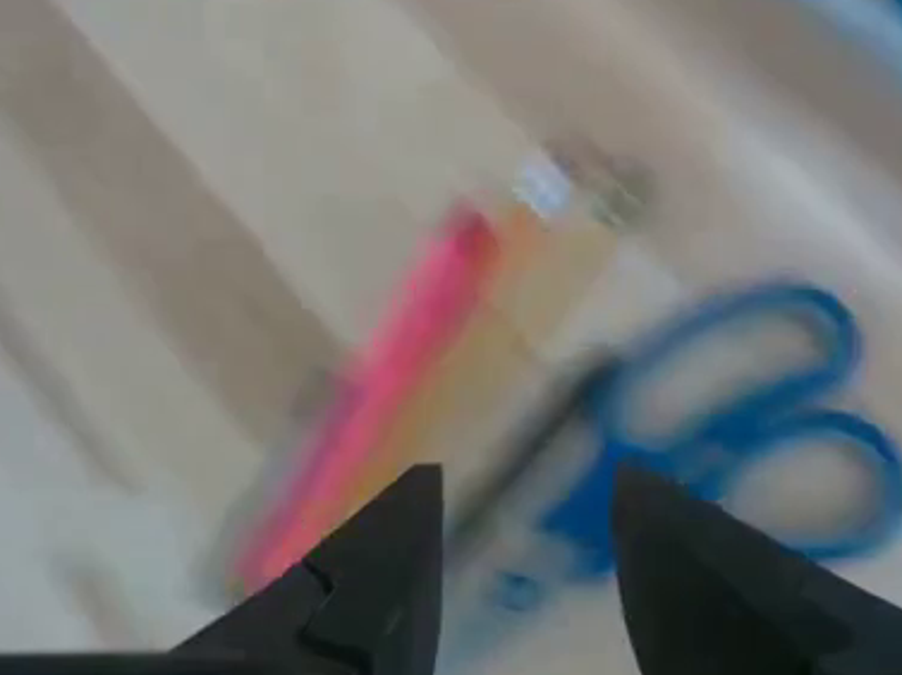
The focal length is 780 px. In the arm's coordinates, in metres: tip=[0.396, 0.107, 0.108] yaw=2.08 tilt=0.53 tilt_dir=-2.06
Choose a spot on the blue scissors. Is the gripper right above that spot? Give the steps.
Blue scissors: pixel (553, 551)
Spot straight below the gripper: (616, 457)
Error right in the picture ≈ -0.019 m
Error up in the picture ≈ -0.027 m
Picture right, in the arm's axes = (cos(yaw), sin(yaw)) = (cos(2.08), sin(2.08)) = (-0.487, 0.873)
Picture up, in the arm's axes = (-sin(yaw), cos(yaw)) = (-0.873, -0.487)
Move = error right × picture right + error up × picture up = -0.019 × (-0.487, 0.873) + (-0.027) × (-0.873, -0.487) = (0.033, -0.003) m
Goal = tip + move = (0.396, 0.107) + (0.033, -0.003) = (0.429, 0.104) m
Distance to move = √(0.033² + (-0.003)²) = 0.033 m
Lined up (within 0.02 m)? 0.033 ≥ 0.02, so no
